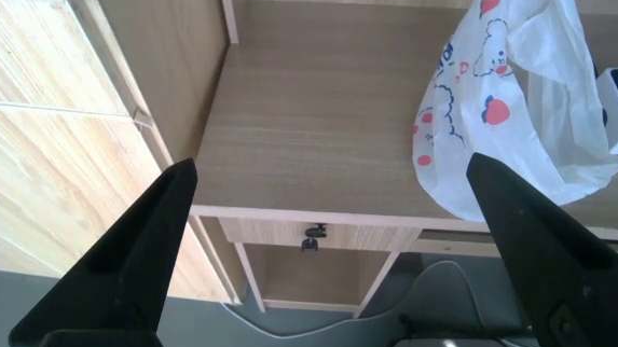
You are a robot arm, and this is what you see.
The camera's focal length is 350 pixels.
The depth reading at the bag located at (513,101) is 37.3 cm.
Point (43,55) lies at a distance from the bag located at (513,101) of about 45.4 cm.
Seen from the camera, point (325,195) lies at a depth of 46.3 cm.
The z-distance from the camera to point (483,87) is 38.6 cm.
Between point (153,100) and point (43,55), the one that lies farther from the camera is point (153,100).
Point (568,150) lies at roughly 50.3 cm from the camera.
